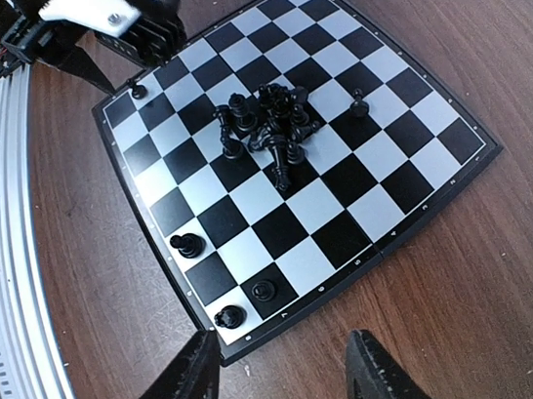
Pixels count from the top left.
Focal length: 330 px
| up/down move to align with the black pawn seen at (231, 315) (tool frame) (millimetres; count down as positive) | 95 |
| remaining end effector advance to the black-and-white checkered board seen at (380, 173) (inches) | 6.3 |
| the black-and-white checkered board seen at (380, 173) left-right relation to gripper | right |
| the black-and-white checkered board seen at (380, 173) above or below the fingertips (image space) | above |
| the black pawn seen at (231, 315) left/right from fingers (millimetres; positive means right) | -34 |
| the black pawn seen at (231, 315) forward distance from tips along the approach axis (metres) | 0.097 |
